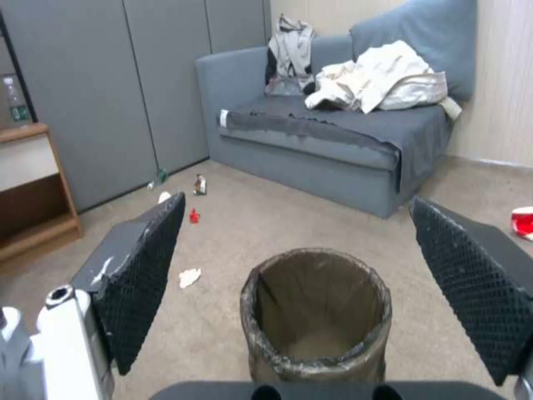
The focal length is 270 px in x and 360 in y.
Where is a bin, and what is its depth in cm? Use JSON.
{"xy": [316, 316], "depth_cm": 61.1}
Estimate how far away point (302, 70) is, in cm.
181.7
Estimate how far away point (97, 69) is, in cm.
149.6
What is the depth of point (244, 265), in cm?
102.7
